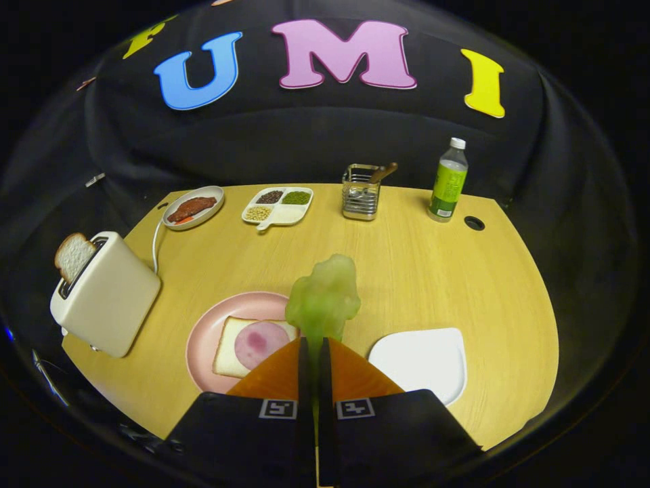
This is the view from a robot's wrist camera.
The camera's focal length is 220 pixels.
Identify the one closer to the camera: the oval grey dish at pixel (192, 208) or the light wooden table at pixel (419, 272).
light wooden table

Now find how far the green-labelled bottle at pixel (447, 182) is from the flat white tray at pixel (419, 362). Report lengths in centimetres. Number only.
38.9

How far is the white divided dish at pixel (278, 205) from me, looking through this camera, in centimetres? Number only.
55.0

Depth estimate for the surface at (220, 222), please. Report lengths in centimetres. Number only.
54.7

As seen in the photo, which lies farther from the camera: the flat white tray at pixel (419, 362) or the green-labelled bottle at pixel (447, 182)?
green-labelled bottle

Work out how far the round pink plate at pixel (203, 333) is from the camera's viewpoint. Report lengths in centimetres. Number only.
27.6

